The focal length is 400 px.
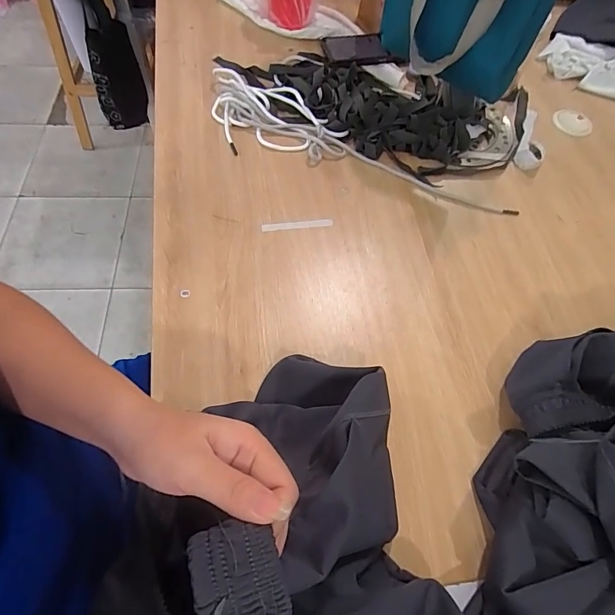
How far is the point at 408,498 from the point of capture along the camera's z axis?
40.1 centimetres

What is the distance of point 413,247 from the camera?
54.7 cm

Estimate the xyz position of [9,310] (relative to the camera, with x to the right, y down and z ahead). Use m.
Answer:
(-0.228, 0.002, 0.310)

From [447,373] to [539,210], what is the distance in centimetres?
30.9

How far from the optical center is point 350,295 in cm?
50.9

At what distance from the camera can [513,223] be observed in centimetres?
57.8

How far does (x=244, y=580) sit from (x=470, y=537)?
27.9 centimetres

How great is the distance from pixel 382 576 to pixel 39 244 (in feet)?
4.96

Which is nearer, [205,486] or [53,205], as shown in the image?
[205,486]

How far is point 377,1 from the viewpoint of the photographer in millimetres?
787

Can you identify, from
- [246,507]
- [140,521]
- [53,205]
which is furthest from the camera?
[53,205]

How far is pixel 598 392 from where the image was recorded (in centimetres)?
42.4

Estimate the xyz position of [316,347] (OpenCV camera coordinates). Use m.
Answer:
(0.010, 0.047, 0.470)

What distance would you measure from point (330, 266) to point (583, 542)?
1.211 ft

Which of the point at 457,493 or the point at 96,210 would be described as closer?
the point at 457,493

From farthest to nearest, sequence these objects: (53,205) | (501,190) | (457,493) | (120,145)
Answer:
(120,145)
(53,205)
(501,190)
(457,493)

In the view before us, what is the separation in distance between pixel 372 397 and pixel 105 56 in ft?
4.04

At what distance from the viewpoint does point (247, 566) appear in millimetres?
200

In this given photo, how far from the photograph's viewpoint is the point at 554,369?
1.359 feet

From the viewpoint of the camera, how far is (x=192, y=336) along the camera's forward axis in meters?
0.47

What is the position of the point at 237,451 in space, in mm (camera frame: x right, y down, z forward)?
(-41, 84, 236)

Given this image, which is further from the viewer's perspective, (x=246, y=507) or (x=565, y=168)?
(x=565, y=168)

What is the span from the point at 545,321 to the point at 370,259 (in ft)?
0.76
